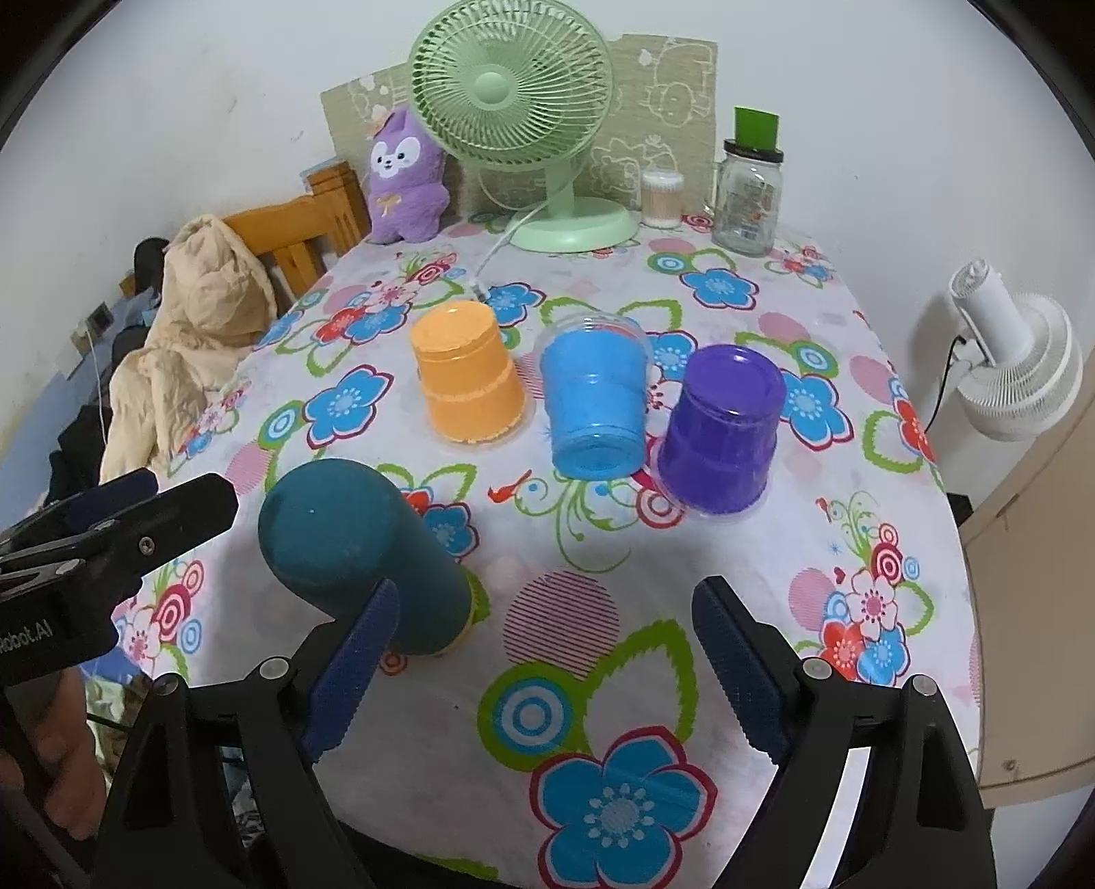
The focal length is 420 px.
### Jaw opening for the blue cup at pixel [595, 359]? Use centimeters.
My estimate is 5.8 centimeters.

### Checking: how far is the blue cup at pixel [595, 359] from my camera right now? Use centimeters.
Around 23.2 centimeters.

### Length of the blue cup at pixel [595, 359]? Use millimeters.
around 100 millimeters

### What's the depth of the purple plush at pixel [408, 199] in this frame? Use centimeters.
The purple plush at pixel [408, 199] sits about 48.4 centimeters away.

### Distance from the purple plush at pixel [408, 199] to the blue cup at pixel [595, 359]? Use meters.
About 0.460 meters apart.

